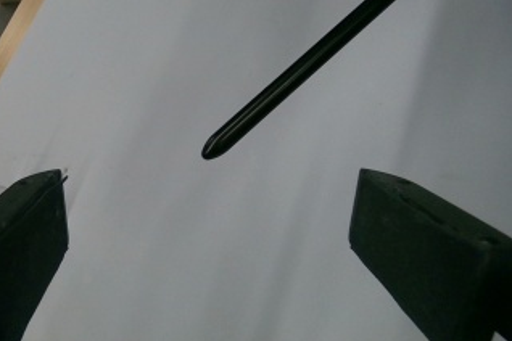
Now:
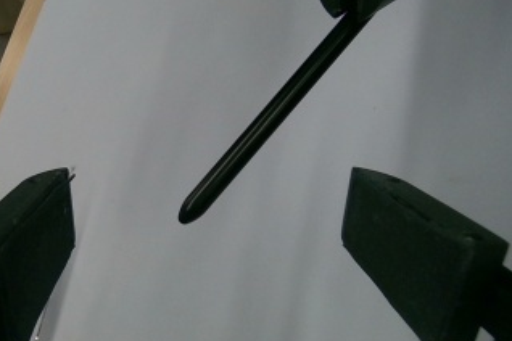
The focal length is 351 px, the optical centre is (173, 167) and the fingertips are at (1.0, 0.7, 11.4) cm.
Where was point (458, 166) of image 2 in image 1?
[451, 167]
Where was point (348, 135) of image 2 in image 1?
[348, 134]
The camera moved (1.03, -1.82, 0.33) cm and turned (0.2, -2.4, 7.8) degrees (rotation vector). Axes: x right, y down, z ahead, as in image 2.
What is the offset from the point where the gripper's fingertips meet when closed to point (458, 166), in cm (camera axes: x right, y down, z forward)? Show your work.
Match in image 1: (451, 167)
Lens distortion: small
With the camera's turn undone = (451, 167) rotated by (-0.2, 2.4, -7.8) degrees = (473, 128)
Disparity in y = 128 - 166 = -38 px
Pixels from centre = 128 - 167 = -39 px
Depth = (focal length * move down - pixels from centre * move ahead) / disparity = (351 * (-1.82) - (-39) * 0.33) / (-38) = (-638.82 - (-12.87)) / (-38) = -625.95 / (-38) = 16.5 cm
Right of the camera: about 13.6 cm
Down from the camera: about 0.0 cm
From the fingertips = (right, down, depth) - fingertips = (13.6, 0.0, 16.5) - (1.0, 0.7, 11.4) = (12.6, -0.7, 5.1) cm
Between the fingers? no
